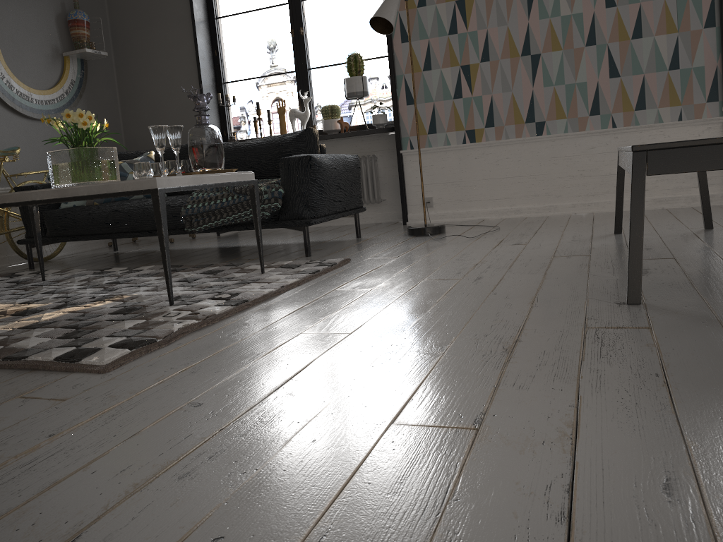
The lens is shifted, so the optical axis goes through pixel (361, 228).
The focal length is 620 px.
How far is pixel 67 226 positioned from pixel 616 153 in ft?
12.5

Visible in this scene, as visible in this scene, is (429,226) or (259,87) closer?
(429,226)

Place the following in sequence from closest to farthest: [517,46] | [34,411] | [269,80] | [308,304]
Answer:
[34,411] < [308,304] < [517,46] < [269,80]

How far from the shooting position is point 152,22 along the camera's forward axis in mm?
5726

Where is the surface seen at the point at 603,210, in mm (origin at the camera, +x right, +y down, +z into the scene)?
(1751, -128, 4523)

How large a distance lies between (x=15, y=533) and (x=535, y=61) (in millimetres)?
4440

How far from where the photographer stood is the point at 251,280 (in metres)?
2.78

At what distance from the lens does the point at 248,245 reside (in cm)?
459

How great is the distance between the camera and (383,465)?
0.97 meters

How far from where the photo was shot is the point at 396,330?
1.78 metres

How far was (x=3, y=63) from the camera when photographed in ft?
15.7

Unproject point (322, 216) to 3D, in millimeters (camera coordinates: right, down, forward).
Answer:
(-235, -72, 3744)

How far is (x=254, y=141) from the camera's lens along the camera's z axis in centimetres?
432

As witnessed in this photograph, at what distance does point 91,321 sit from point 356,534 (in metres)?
1.68

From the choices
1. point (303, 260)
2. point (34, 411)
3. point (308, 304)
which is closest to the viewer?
point (34, 411)

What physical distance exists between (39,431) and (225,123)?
4.80 metres

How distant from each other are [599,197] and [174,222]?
2.97m

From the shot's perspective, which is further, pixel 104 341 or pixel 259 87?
pixel 259 87

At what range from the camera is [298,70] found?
5.49m

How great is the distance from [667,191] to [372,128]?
2.33 metres

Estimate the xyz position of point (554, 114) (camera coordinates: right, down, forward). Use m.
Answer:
(1.42, -0.84, 4.59)

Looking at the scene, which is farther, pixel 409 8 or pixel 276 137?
pixel 409 8

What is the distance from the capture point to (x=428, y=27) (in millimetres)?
4843
